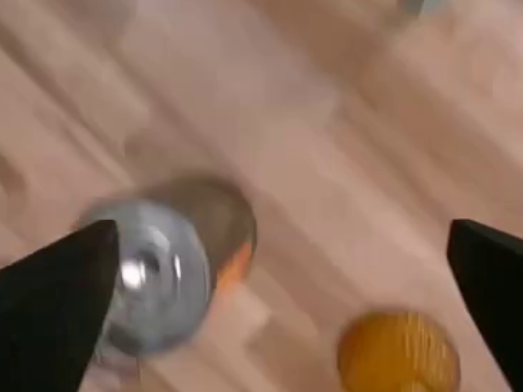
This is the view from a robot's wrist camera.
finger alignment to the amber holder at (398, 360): Right by 6.9 cm, then down by 13.4 cm.
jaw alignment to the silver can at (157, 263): Left by 5.1 cm, then down by 5.9 cm.
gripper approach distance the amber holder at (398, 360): 9.9 cm.
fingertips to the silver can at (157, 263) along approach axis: 7.9 cm.
